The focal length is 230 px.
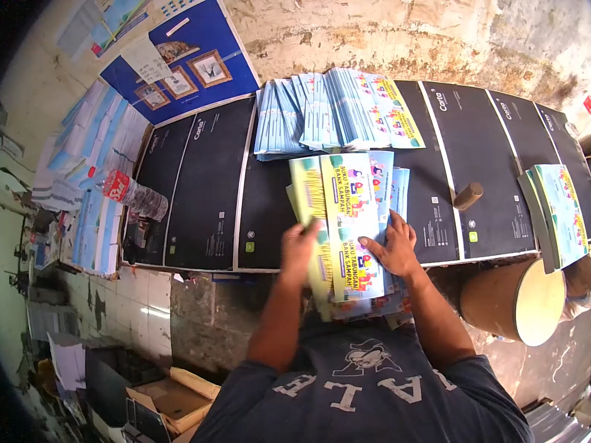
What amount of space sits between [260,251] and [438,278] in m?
1.055

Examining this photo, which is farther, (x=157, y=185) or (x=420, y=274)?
(x=157, y=185)

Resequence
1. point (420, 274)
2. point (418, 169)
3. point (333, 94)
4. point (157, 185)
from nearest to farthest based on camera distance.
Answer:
point (420, 274) → point (418, 169) → point (333, 94) → point (157, 185)

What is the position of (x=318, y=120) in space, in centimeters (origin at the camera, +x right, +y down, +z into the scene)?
(5.8, -26.9, 56.5)

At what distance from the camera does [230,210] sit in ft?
2.019

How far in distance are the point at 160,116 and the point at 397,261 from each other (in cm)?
106.7

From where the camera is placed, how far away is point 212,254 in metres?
0.599

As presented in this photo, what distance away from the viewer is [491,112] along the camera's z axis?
48.8 centimetres

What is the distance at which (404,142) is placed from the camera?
0.526 metres

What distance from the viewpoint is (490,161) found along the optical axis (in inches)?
18.07

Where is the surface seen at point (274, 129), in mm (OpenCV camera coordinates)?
(-64, -258, 603)

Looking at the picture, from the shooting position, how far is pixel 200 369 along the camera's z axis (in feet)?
4.377

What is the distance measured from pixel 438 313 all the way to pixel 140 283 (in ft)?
6.615

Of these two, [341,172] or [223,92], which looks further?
[223,92]

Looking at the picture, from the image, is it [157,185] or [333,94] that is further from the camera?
[157,185]

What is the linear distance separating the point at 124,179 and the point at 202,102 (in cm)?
46.3

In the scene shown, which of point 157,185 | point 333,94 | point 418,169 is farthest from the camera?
point 157,185

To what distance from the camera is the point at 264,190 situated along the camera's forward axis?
608 millimetres

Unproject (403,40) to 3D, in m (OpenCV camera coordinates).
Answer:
(0.301, -0.546, 0.460)

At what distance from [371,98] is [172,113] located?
81.4 centimetres

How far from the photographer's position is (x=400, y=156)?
1.767ft

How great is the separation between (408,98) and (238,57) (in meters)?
0.563

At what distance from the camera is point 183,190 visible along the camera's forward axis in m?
0.684
